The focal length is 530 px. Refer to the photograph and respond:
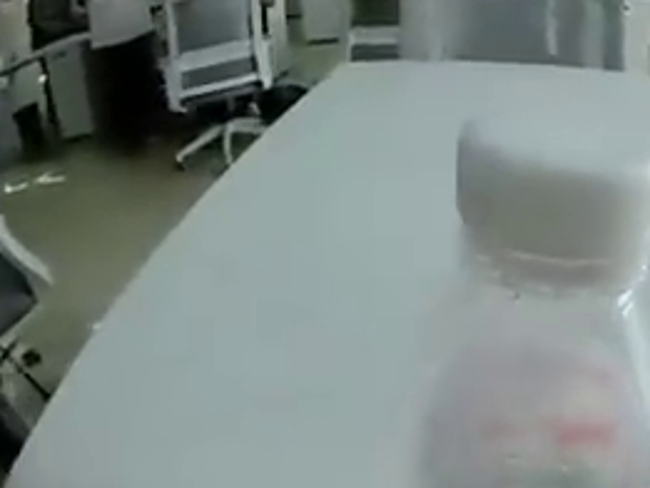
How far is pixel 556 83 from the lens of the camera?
2.325 feet

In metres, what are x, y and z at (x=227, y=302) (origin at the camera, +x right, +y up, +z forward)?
(-0.066, -0.036, 0.345)

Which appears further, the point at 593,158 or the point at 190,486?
the point at 190,486

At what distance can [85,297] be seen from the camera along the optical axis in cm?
184.0

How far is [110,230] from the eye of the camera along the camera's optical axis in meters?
2.25

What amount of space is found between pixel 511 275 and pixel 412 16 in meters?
0.94

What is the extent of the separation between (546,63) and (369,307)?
0.75m

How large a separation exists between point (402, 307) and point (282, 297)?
0.262 feet

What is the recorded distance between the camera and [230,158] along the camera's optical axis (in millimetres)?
2605

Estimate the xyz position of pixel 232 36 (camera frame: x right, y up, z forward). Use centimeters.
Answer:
(-49.7, 96.8, 235.7)

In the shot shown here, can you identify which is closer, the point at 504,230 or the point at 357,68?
the point at 504,230

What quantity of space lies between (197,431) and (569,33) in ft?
2.99

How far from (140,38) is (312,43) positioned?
2.09 meters

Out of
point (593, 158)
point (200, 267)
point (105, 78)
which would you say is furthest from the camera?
point (105, 78)

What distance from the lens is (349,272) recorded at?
13.82 inches

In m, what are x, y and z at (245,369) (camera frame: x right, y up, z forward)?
(-0.047, -0.067, 0.288)

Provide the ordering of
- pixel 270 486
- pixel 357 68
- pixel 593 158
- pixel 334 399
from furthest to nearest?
pixel 357 68 > pixel 334 399 > pixel 270 486 > pixel 593 158

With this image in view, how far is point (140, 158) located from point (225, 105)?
0.75 meters

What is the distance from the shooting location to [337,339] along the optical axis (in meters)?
0.30

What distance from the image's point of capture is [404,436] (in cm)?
23.0

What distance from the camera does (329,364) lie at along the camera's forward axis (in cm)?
28.0

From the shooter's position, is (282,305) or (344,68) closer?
(282,305)

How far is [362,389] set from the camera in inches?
10.26
